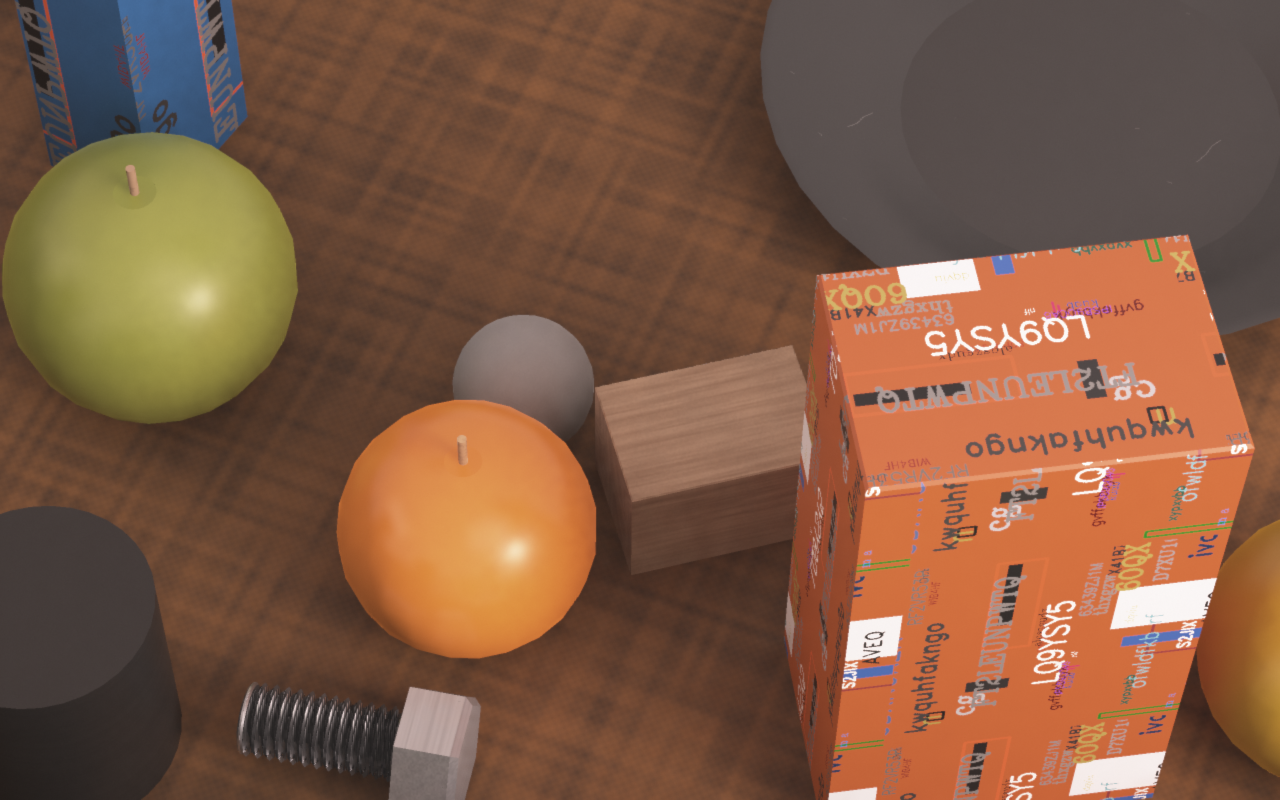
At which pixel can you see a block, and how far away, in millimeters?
(702,457), 860 millimeters

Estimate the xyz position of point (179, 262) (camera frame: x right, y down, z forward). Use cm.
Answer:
(-12.4, -3.7, 85.6)

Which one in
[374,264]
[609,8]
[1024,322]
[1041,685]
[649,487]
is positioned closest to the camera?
[1024,322]

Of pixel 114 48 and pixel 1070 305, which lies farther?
pixel 114 48

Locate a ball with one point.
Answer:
[528,372]

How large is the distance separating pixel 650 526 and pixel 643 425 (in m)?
0.03

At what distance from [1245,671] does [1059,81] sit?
24.4 cm

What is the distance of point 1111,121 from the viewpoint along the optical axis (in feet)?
3.20

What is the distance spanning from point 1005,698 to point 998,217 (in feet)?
0.69

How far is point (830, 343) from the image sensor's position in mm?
729

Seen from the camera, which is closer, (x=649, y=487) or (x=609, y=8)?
(x=649, y=487)

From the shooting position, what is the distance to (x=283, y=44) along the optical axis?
0.99 m

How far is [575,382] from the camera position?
0.88m

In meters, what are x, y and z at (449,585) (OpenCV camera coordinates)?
(-0.049, 0.048, 0.821)

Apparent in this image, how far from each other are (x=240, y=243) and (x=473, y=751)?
152mm

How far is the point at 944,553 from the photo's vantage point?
0.73 metres

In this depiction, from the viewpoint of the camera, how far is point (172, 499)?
35.25 inches

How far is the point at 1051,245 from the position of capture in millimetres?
947

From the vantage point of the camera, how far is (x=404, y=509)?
823 millimetres
